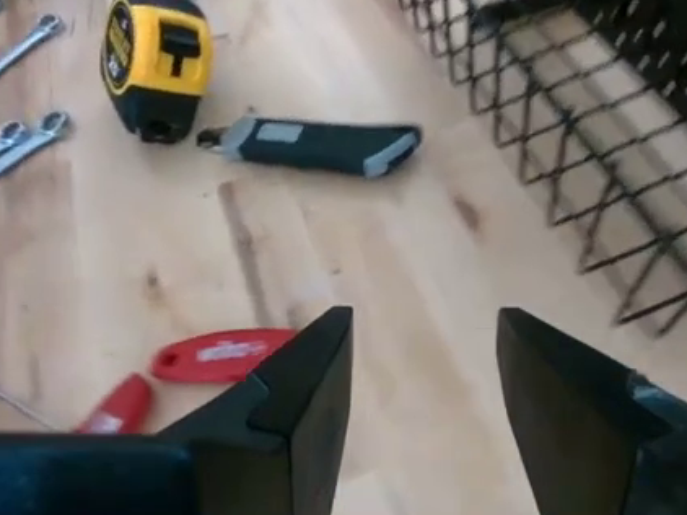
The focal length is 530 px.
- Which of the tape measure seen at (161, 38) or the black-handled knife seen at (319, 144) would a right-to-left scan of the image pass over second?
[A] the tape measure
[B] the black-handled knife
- [A] the tape measure
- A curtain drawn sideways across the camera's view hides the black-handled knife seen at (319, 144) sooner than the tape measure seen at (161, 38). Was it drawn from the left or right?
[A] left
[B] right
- [B] right
